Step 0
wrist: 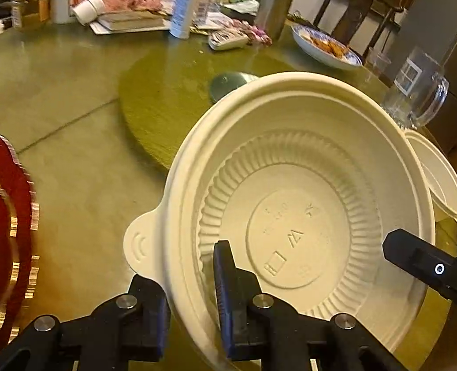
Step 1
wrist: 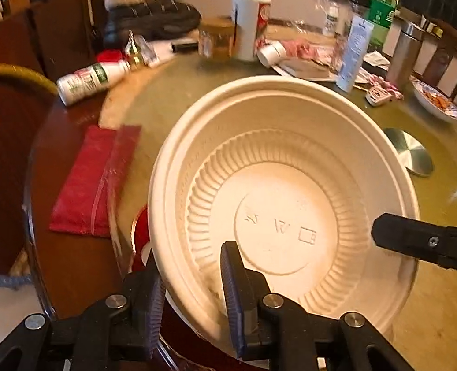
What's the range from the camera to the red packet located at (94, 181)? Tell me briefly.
About 301 mm.
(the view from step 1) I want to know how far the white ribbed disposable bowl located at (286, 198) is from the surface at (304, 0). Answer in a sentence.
The distance is about 1726 mm.
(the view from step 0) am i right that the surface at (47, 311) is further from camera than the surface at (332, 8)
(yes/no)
no
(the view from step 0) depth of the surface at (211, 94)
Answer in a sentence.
Its depth is about 321 mm.
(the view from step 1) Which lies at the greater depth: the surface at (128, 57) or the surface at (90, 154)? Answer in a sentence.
The surface at (128, 57) is the more distant one.
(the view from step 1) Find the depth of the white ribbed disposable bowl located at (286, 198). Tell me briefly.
162 mm, roughly.
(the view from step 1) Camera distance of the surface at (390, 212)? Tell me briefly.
Roughly 143 mm from the viewpoint.
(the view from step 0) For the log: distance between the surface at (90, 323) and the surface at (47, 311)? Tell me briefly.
About 138 mm.
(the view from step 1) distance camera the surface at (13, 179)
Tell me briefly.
911 mm, roughly.
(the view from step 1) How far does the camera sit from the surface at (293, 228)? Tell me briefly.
Depth: 157 mm.
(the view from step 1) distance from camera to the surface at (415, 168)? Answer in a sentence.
I'd say 388 mm.
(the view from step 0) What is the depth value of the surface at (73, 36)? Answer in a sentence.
That's 373 mm.
